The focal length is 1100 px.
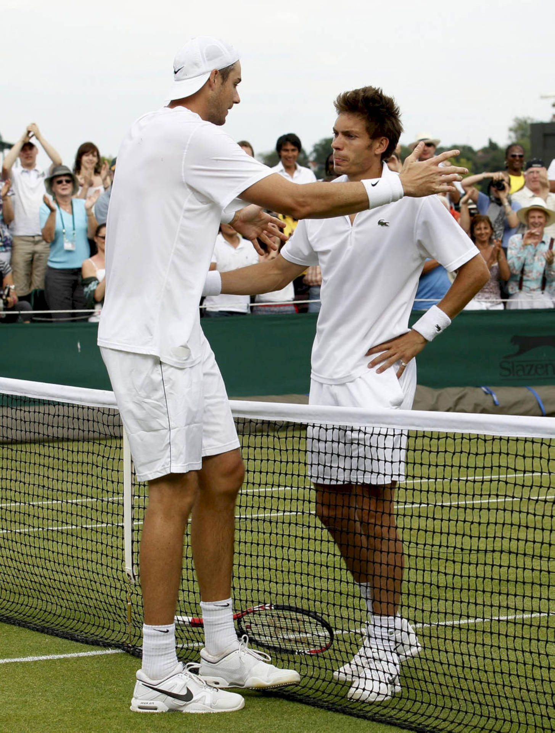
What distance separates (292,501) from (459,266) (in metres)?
4.64

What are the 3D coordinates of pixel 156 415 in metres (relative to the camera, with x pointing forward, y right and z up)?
(4.23, -0.46, -0.19)

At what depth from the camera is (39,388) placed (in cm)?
562

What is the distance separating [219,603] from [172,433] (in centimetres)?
83

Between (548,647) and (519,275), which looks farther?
(519,275)

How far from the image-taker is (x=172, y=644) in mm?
4312

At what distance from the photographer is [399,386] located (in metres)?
4.90

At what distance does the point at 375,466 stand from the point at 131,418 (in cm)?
110

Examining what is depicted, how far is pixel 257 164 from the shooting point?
13.5ft

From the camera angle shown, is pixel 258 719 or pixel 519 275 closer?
pixel 258 719

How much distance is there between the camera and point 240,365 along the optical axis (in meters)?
12.8

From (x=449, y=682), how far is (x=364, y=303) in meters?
1.67

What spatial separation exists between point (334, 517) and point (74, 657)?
1352mm

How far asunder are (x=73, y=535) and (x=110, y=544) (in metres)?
0.43

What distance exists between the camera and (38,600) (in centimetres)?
607

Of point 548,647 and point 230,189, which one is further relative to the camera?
point 548,647

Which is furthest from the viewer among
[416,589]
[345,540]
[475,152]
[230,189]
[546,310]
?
[475,152]

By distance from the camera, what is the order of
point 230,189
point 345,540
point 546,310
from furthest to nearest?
point 546,310
point 345,540
point 230,189

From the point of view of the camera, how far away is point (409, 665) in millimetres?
4891

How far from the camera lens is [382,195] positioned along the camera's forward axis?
164 inches

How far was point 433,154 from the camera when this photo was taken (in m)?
15.2

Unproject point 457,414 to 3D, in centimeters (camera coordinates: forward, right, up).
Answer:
(421, 68, -18)

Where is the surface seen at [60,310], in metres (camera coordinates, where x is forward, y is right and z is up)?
(11.53, -2.27, 0.58)
